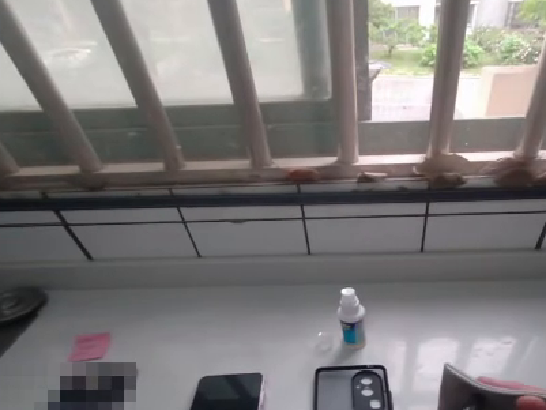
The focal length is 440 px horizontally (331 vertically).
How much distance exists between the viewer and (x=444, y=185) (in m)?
0.482

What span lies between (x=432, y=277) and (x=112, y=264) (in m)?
0.442

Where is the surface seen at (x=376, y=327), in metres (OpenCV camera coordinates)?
(0.133, 0.209, 0.527)

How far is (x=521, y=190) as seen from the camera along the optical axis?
1.561ft

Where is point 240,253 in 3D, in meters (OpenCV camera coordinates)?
(-0.042, 0.089, 0.595)

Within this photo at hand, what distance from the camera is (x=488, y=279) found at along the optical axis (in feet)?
1.862

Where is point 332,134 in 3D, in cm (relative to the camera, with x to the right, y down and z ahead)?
(6.9, -10.3, 49.6)

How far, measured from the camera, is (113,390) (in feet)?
1.472

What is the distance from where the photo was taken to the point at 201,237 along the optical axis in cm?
59.0

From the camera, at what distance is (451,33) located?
0.400 meters

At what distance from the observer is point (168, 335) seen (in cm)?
53.4

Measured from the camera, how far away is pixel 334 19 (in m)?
0.417

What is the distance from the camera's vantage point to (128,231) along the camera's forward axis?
0.612 m
